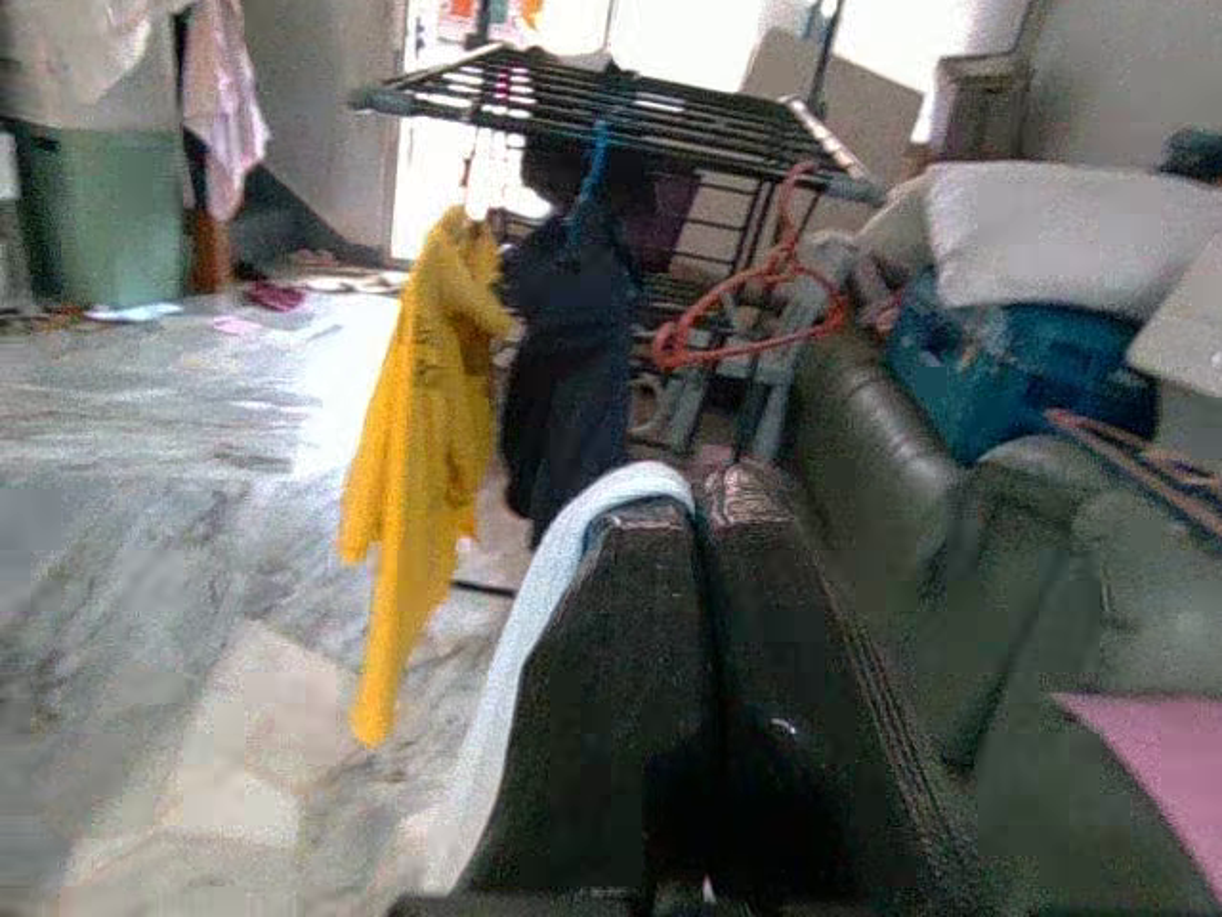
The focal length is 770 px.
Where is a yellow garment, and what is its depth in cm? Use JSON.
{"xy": [426, 440], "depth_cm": 77.5}
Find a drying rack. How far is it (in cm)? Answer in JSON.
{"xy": [722, 138], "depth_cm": 92.3}
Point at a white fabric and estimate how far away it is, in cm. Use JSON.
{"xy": [558, 545], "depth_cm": 8.9}
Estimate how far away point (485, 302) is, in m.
0.786
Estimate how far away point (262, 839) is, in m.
0.894
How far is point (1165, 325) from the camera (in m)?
1.017
